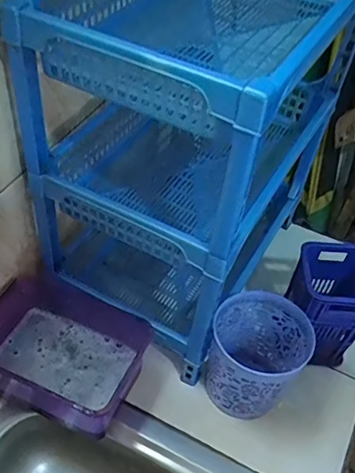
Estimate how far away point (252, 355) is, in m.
0.610
